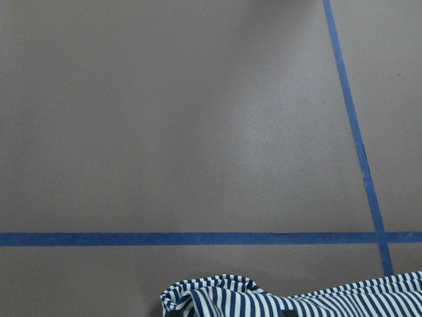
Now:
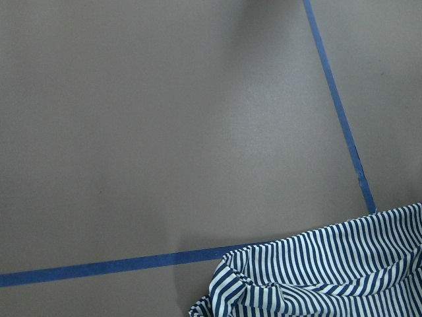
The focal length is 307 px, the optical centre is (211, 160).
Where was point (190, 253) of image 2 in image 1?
[170, 234]
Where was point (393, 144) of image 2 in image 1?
[406, 147]
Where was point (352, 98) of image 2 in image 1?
[364, 95]
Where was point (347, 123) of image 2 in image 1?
[357, 120]
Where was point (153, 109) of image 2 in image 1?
[151, 85]
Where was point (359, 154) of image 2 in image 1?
[367, 153]
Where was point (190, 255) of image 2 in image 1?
[170, 236]
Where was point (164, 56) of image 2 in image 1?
[170, 34]
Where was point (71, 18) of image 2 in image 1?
out of view
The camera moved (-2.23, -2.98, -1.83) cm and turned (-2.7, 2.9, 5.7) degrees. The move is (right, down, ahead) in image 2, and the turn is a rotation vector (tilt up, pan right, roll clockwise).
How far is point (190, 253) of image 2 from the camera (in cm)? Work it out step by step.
Same point in image 1: (170, 234)
Lens distortion: small
Corrected for the turn = (170, 234) rotated by (2.7, -2.9, -5.7) degrees = (161, 224)
Parallax in x = 161 - 190 = -29 px
Pixels from centre = 161 - 211 = -50 px
Depth = (focal length * move right - pixels from centre * move ahead) / parallax = (307 * (-2.23) - (-50) * (-1.83)) / (-29) = (-684.61 - 91.5) / (-29) = -776.11 / (-29) = 26.8 cm
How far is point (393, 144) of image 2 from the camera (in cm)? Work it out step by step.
Same point in image 1: (406, 147)
Lens distortion: small
Corrected for the turn = (406, 147) rotated by (2.7, -2.9, -5.7) degrees = (383, 115)
Parallax in y = 115 - 144 = -29 px
Pixels from centre = 115 - 160 = -45 px
Depth = (focal length * move down - pixels from centre * move ahead) / parallax = (307 * (-2.98) - (-45) * (-1.83)) / (-29) = (-914.86 - 82.35) / (-29) = -997.21 / (-29) = 34.4 cm
